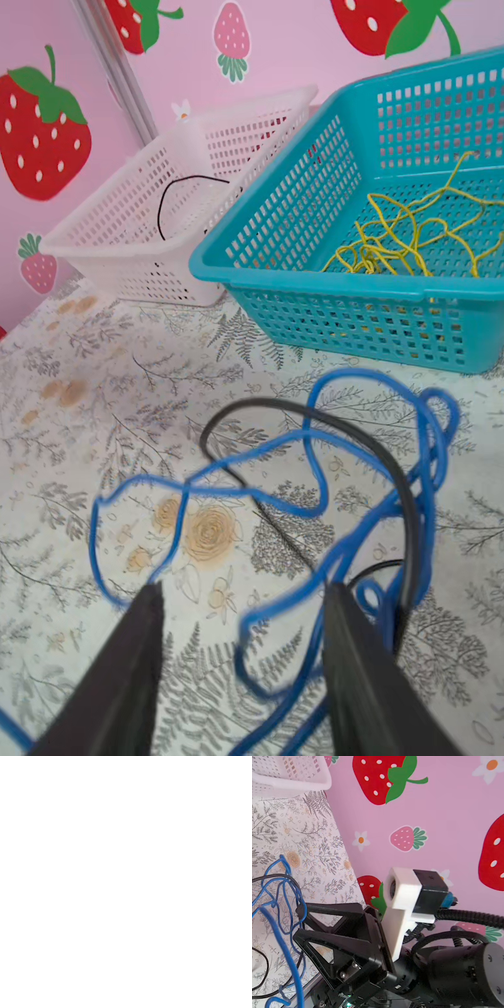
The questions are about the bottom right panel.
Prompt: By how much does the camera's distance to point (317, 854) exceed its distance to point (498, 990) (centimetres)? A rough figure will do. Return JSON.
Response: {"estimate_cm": 33}

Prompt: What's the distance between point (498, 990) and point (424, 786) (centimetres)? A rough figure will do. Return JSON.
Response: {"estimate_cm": 53}

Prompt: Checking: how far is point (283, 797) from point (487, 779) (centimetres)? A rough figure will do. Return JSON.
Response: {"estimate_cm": 46}

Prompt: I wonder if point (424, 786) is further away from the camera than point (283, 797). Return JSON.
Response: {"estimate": true}

